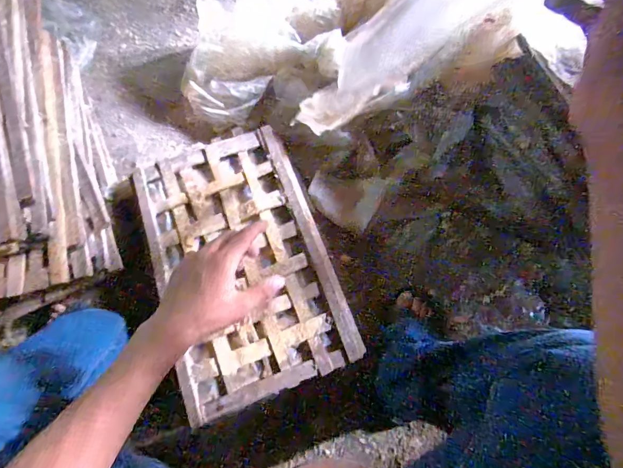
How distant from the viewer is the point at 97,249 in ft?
2.501

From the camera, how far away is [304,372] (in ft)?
2.353

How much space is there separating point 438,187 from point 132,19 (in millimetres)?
948

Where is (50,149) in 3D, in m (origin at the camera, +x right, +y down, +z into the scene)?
(-0.471, -0.152, 0.683)

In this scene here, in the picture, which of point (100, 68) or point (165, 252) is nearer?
point (165, 252)

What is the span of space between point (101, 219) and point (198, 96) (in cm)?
38.9

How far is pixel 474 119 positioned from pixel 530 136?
0.115 m

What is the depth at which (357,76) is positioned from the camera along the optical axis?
2.773 feet

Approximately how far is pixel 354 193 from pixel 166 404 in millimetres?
553

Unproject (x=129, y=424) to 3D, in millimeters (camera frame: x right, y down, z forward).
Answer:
(-154, 161, 332)

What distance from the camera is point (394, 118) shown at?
84.2 cm

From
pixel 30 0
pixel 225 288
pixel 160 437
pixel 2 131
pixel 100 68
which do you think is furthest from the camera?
pixel 100 68

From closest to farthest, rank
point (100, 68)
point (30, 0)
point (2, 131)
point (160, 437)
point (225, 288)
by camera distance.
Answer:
1. point (225, 288)
2. point (2, 131)
3. point (160, 437)
4. point (30, 0)
5. point (100, 68)

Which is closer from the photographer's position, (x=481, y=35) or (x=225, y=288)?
(x=225, y=288)

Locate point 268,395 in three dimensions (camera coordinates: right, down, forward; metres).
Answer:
(-0.079, 0.290, 0.709)

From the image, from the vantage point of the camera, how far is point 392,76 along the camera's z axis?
824 mm

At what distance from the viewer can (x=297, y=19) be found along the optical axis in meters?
0.926

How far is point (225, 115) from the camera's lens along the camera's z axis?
94.5cm

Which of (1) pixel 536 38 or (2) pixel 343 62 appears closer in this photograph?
(1) pixel 536 38

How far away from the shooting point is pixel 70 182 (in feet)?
2.354

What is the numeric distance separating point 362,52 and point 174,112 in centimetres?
49.8

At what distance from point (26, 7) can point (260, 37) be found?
1.544 feet

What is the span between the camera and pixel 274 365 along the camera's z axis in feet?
2.372
